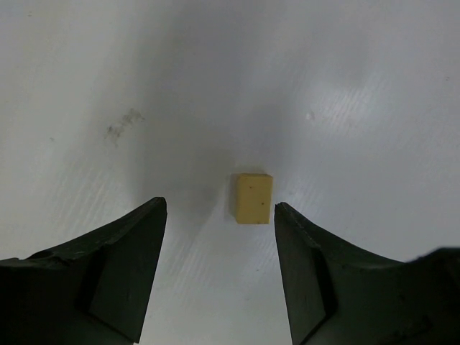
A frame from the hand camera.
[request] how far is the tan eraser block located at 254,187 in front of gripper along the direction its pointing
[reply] 3 centimeters
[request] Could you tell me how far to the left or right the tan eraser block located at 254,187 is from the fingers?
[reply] 2 centimeters right
